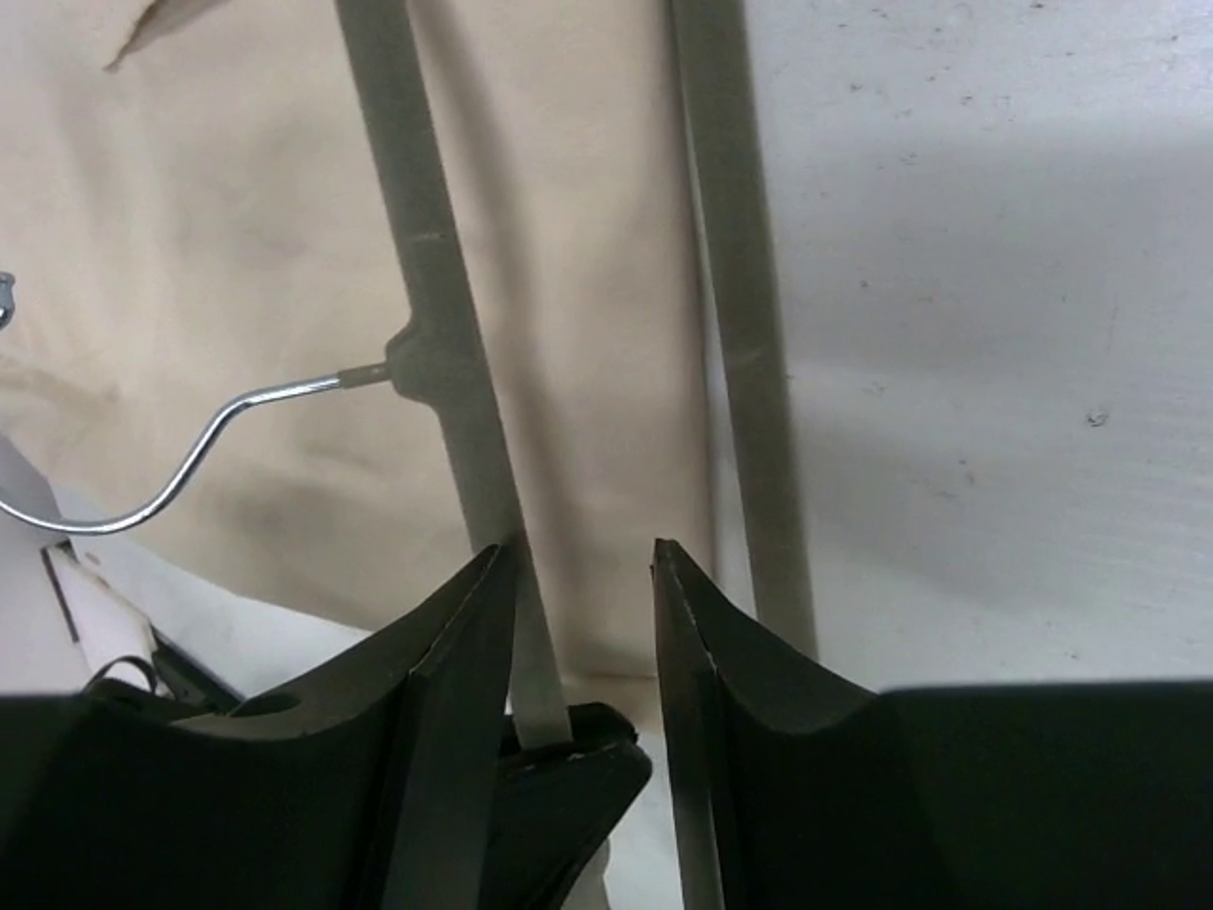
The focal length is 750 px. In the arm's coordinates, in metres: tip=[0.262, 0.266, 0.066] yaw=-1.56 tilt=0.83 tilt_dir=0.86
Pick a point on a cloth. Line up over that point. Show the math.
Cloth: at (196, 245)
Going straight down, the gripper lands at: (679, 503)
Error right in the picture: about -0.165 m
Error up in the picture: about 0.054 m
Picture right, in the arm's axes = (cos(yaw), sin(yaw)) = (cos(-1.56), sin(-1.56)) = (0.011, -1.000)
Picture up, in the arm's axes = (-sin(yaw), cos(yaw)) = (1.000, 0.011)
Move = error right * picture right + error up * picture up = -0.165 * (0.011, -1.000) + 0.054 * (1.000, 0.011) = (0.052, 0.166) m
Goal = tip + move = (0.262, 0.266) + (0.052, 0.166) = (0.314, 0.432) m
Distance to move = sqrt(0.052^2 + 0.166^2) = 0.174 m
Lined up already (within 0.02 m)? 0.174 >= 0.02, so no
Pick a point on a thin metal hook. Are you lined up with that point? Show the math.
Thin metal hook: at (224, 416)
Going straight down, the gripper lands at: (679, 503)
Error right in the picture: about -0.170 m
Error up in the picture: about -0.004 m
Picture right, in the arm's axes = (cos(yaw), sin(yaw)) = (cos(-1.56), sin(-1.56)) = (0.011, -1.000)
Picture up, in the arm's axes = (-sin(yaw), cos(yaw)) = (1.000, 0.011)
Move = error right * picture right + error up * picture up = -0.170 * (0.011, -1.000) + (-0.004) * (1.000, 0.011) = (-0.006, 0.170) m
Goal = tip + move = (0.262, 0.266) + (-0.006, 0.170) = (0.256, 0.436) m
Distance to move = sqrt((-0.006)^2 + 0.170^2) = 0.170 m
Lined up (within 0.02 m)? 0.170 >= 0.02, so no
